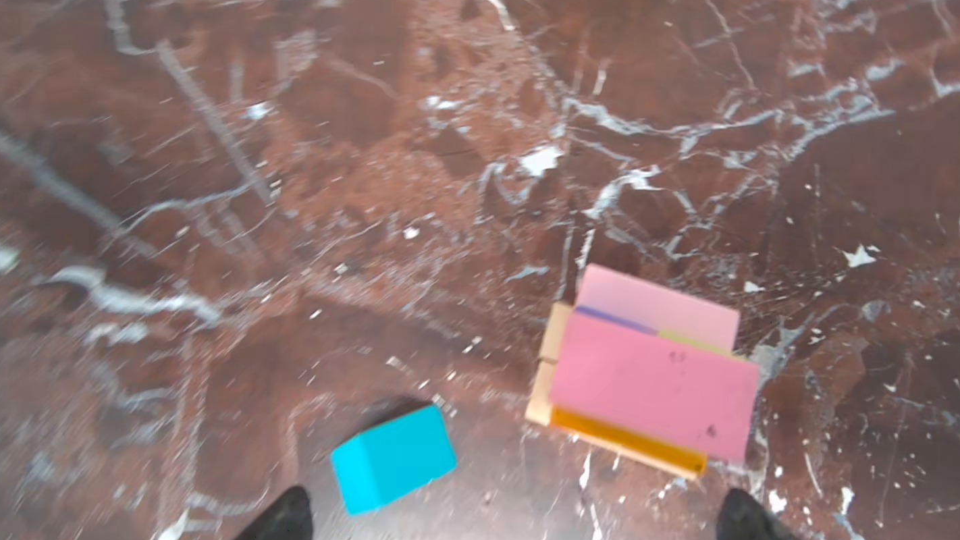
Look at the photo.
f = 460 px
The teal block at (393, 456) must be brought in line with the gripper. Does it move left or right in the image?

Right

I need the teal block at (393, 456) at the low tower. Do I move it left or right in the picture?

Right

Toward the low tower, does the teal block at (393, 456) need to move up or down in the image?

Up

